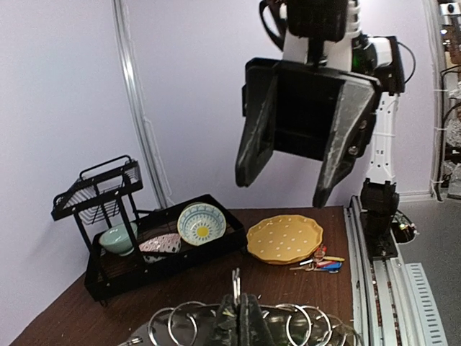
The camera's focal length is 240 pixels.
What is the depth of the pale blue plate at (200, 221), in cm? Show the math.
Actual span ≈ 12.5 cm
Edge pixels: (178, 231), (223, 214)
Apparent span = √((223 − 178)² + (231 − 214)²) = 48 px
Depth = focal length × actual span / apparent span = 240 × 12.5 / 48 = 62.5 cm
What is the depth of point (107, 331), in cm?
38.4
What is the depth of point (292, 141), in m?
0.176
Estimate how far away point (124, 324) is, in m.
0.403
